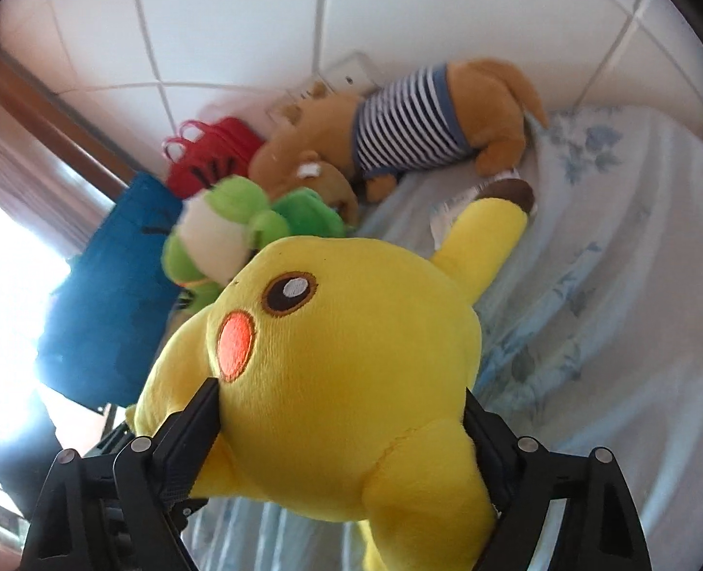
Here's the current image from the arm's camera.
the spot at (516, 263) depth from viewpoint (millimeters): 231
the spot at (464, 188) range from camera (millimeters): 316
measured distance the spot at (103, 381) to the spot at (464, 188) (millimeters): 748
